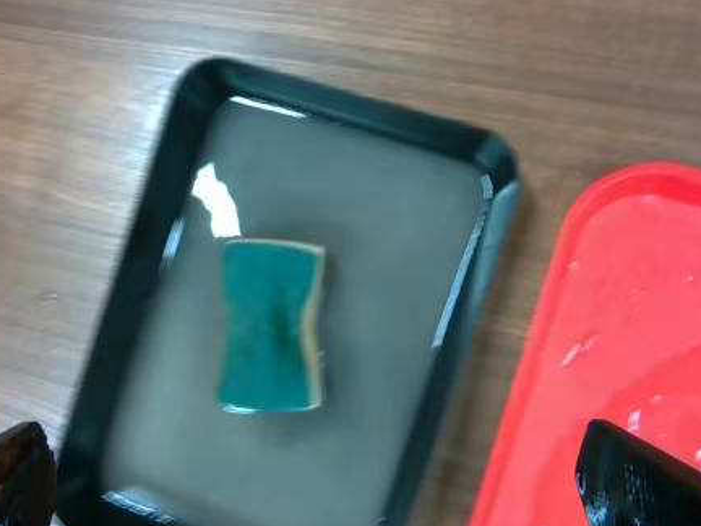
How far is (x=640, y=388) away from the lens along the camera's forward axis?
0.289 metres

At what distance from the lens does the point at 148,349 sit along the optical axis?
1.023 feet

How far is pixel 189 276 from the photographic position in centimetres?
31.2

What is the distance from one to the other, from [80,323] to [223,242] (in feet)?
0.348

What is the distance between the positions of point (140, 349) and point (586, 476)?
0.275 meters

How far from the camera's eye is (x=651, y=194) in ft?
0.958

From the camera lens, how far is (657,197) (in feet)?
0.957

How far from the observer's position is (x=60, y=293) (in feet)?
1.053

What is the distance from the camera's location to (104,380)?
11.60 inches

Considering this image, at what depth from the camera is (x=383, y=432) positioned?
299 mm

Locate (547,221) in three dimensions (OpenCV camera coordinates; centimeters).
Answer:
(10.9, -2.3, 29.9)

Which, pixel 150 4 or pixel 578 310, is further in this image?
pixel 150 4

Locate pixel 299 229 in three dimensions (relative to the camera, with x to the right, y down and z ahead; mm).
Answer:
(-30, -19, 307)

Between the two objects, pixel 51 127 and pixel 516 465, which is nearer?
pixel 516 465

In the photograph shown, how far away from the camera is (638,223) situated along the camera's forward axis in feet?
0.959

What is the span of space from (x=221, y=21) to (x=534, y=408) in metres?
0.292

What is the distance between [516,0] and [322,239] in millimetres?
176

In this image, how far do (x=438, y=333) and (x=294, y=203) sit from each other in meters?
0.111

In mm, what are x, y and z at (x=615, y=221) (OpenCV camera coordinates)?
(143, -22, 293)

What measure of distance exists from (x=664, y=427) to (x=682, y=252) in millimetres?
94

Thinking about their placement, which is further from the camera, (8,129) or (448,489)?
(8,129)
